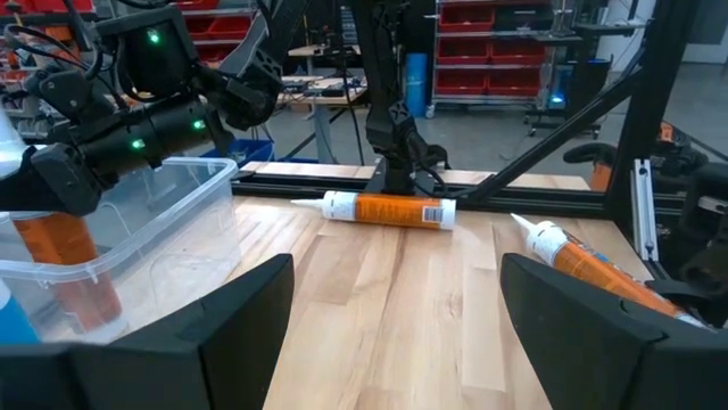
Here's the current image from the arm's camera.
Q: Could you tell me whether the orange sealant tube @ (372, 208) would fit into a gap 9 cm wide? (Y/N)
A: Y.
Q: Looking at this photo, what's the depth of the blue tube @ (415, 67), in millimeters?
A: The camera is 4120 mm from the blue tube @ (415, 67).
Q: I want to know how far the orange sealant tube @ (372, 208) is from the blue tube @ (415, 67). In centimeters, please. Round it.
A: approx 389 cm
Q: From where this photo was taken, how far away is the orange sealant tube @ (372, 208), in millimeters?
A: Around 606 mm.
